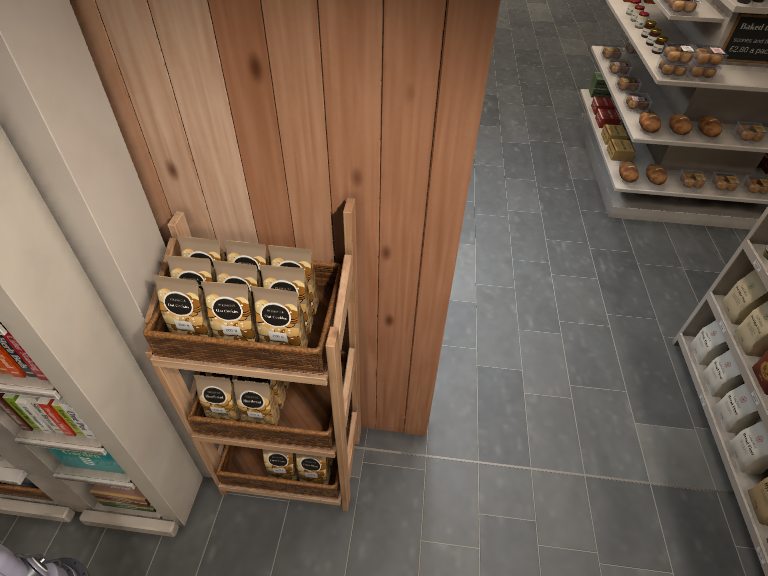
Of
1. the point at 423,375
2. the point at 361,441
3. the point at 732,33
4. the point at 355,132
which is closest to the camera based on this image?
the point at 355,132

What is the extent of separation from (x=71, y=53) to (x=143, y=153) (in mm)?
401

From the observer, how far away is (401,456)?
2393mm

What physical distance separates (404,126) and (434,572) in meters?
1.767

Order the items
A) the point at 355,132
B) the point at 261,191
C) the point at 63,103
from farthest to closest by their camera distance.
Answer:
the point at 261,191 > the point at 355,132 > the point at 63,103

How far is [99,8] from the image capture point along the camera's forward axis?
3.885 ft

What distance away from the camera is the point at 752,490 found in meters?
2.179

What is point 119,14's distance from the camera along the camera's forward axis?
118.9cm

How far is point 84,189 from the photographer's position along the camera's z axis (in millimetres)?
1166

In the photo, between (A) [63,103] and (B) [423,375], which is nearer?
(A) [63,103]

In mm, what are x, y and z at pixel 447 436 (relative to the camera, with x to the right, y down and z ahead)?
(316, 738, 2471)

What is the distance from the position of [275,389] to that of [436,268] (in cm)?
72.0

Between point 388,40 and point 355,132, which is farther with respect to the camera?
point 355,132

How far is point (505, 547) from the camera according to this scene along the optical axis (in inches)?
83.47

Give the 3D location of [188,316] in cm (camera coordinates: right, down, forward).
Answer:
(-54.9, 8.0, 139.5)

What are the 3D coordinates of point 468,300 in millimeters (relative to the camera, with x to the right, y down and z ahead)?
(530, 78, 3115)

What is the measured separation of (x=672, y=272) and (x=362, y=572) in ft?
8.906

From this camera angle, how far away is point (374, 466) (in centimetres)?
235.6

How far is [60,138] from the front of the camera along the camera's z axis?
1075 mm

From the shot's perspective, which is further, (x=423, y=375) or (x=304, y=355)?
(x=423, y=375)

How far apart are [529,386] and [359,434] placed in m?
0.963

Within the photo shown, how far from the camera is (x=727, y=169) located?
11.836ft

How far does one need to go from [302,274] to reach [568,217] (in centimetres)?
288.0
